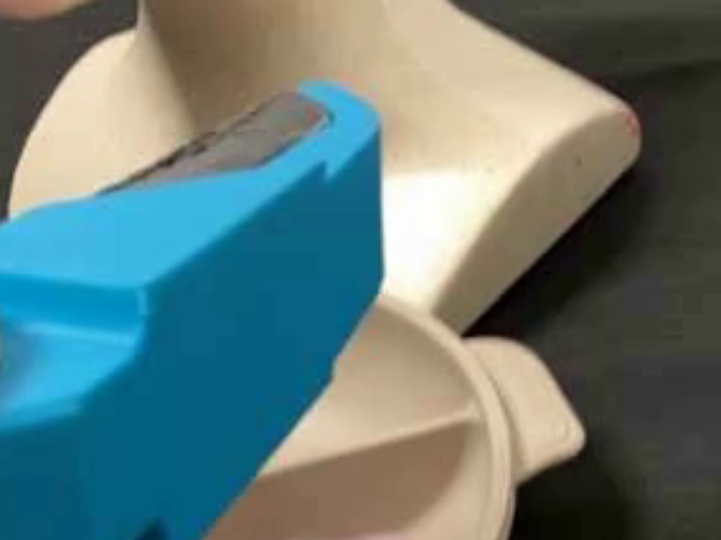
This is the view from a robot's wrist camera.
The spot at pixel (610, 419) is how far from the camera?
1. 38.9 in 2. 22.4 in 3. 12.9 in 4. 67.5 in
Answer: 3
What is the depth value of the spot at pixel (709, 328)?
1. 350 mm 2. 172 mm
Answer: 1
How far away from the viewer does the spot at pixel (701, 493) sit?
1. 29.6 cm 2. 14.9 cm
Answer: 1
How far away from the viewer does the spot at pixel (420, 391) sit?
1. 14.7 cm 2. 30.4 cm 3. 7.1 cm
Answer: 2
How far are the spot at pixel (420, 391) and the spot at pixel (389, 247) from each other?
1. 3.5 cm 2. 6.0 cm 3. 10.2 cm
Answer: 2
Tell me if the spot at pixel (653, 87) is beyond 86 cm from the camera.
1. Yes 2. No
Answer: 2
